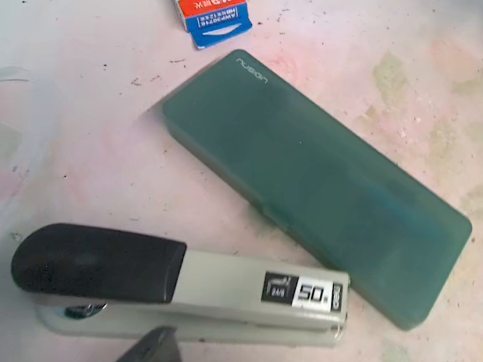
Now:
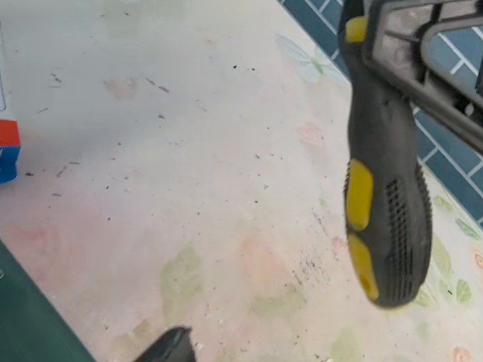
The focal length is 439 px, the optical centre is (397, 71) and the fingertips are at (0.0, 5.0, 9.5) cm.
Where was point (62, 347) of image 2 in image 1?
[321, 120]
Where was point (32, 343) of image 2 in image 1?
[301, 118]
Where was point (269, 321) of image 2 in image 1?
[471, 98]
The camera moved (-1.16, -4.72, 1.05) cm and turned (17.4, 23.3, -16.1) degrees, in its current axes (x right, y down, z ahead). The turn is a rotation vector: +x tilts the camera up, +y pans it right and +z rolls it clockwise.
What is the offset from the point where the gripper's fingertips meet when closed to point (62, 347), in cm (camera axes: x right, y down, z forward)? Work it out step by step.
Match in image 1: (321, 120)
Lens distortion: small, but non-square pixels can throw off triangulation
Estimated depth ~ 21.0 cm
Right of the camera ~ -16.1 cm
Down from the camera ~ 12.4 cm
Offset = (right, down, depth) - fingertips = (-16.1, 12.4, 21.0) - (0.0, 5.0, 9.5) = (-16.1, 7.4, 11.5) cm
Between the fingers? no
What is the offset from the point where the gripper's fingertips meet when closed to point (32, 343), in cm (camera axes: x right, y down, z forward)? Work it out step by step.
Match in image 1: (301, 118)
Lens distortion: small, but non-square pixels can throw off triangulation
Estimated depth ~ 20.3 cm
Right of the camera ~ -17.0 cm
Down from the camera ~ 11.8 cm
Offset = (right, down, depth) - fingertips = (-17.0, 11.8, 20.3) - (0.0, 5.0, 9.5) = (-17.0, 6.8, 10.8) cm
Between the fingers? no
